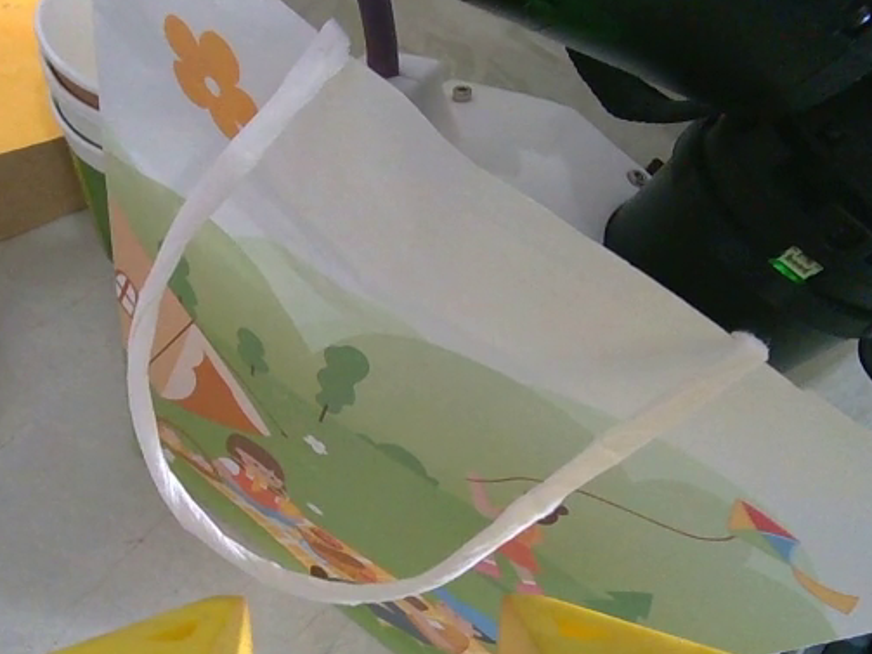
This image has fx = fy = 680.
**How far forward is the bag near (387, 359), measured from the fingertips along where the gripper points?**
66 millimeters

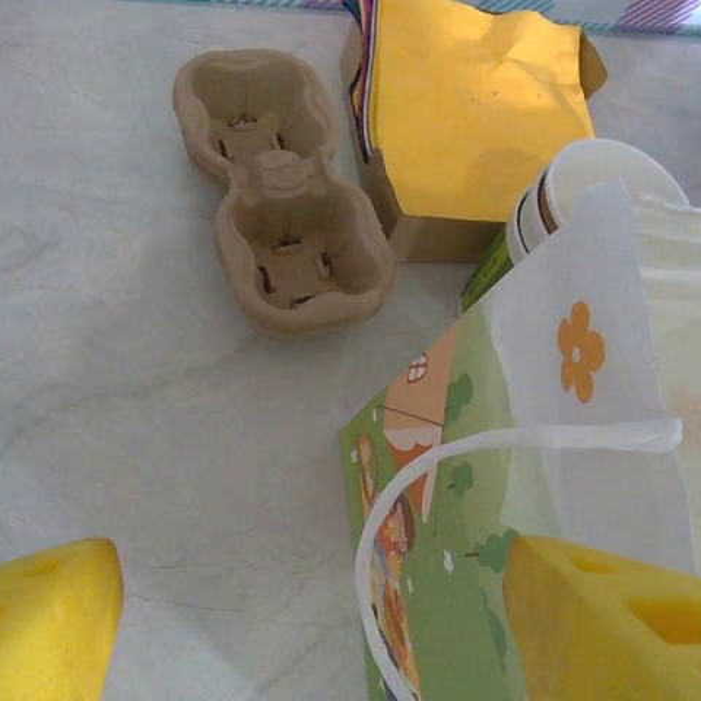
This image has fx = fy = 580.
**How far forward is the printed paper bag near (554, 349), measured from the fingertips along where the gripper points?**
76 millimeters

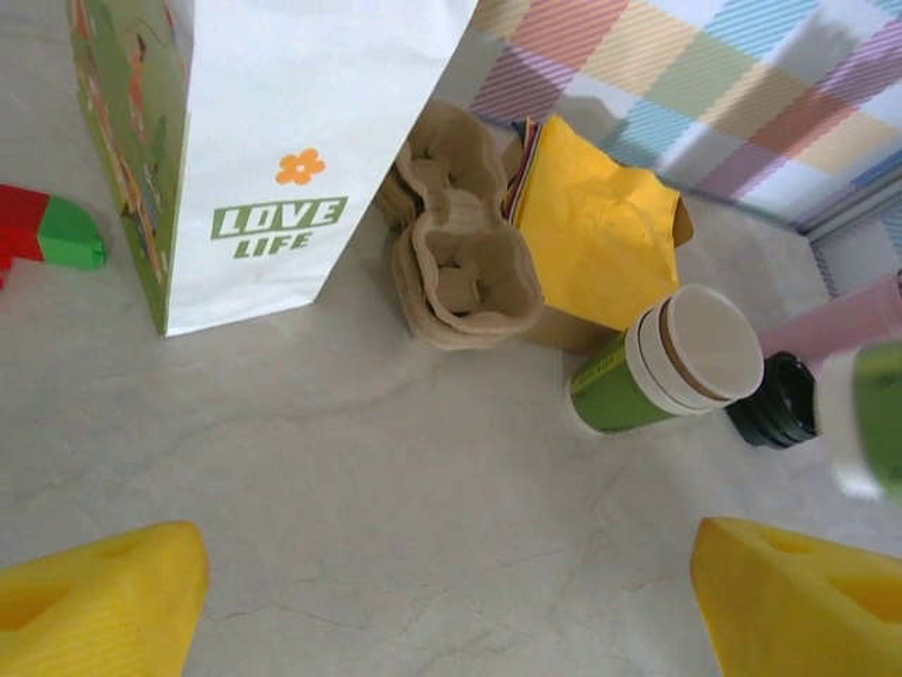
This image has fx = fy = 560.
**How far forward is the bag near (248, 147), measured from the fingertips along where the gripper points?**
187 millimeters

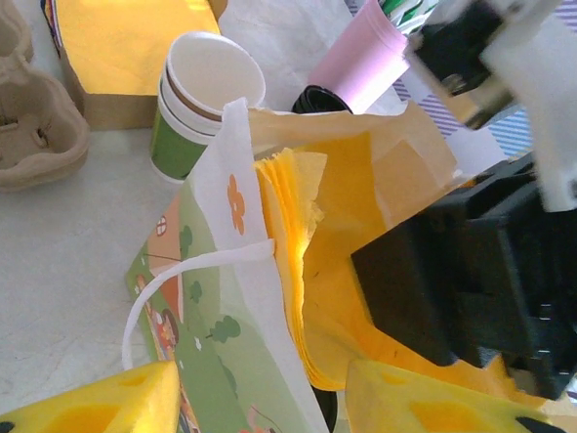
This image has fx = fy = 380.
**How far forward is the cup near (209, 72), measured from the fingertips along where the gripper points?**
282 millimeters

